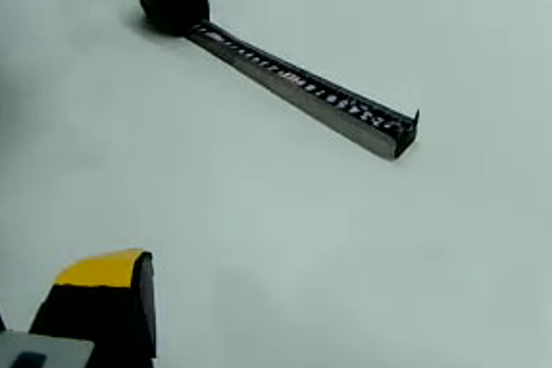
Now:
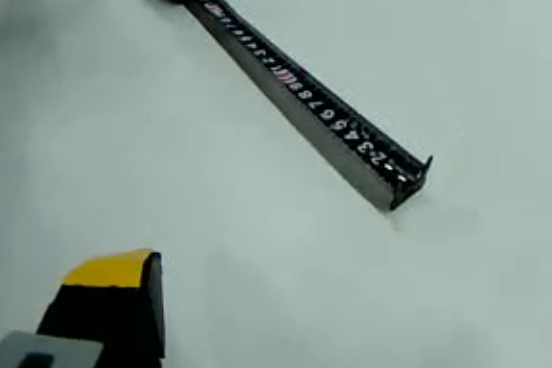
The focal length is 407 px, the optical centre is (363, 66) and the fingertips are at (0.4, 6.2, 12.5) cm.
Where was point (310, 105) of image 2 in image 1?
[316, 94]
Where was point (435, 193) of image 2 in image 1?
[427, 143]
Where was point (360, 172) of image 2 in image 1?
[365, 134]
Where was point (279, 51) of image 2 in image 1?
[279, 59]
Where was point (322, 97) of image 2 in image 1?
[323, 87]
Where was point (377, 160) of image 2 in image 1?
[378, 123]
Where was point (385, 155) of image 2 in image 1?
[382, 118]
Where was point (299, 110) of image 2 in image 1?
[307, 100]
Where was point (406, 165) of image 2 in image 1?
[400, 122]
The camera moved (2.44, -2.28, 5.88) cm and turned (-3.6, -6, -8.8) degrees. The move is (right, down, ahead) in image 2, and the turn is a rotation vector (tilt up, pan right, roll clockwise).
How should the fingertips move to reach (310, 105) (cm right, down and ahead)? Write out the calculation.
Match in image 1: (316, 94)
Lens distortion: small
Corrected for the turn = (316, 94) rotated by (3.6, 6, 8.8) degrees = (357, 64)
Parallax in x = 357 − 310 = 47 px
Pixels from centre = 357 − 363 = -6 px
Depth = (focal length × move right − pixels from centre × move ahead) / parallax = (407 × 2.44 − (-6) × 5.88) / 47 = (993.08 − (-35.28)) / 47 = 1028.36 / 47 = 21.9 cm
Right of the camera = (x − centre x) × depth / focal length = (310 − 363) × 21.9 / 407 = -2.9 cm
Down from the camera = (y − centre y) × depth / focal length = (105 − 66) × 21.9 / 407 = 2.1 cm
Offset = (right, down, depth) − fingertips = (-2.9, 2.1, 21.9) − (0.4, 6.2, 12.5) = (-3.3, -4.1, 9.4) cm
Between the fingers? no
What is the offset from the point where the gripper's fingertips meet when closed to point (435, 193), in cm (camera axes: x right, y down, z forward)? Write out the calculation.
Match in image 1: (427, 143)
Lens distortion: small
Corrected for the turn = (427, 143) rotated by (3.6, 6, 8.8) degrees = (460, 130)
Parallax in y = 130 − 193 = -63 px
Pixels from centre = 130 − 66 = 64 px
Depth = (focal length × move down − pixels from centre × move ahead) / parallax = (407 × (-2.28) − 64 × 5.88) / (-63) = (-927.96 − 376.32) / (-63) = -1304.28 / (-63) = 20.7 cm
Right of the camera ≈ 3.8 cm
Down from the camera ≈ 6.7 cm
Offset = (right, down, depth) − fingertips = (3.8, 6.7, 20.7) − (0.4, 6.2, 12.5) = (3.4, 0.5, 8.2) cm
Between the fingers? no
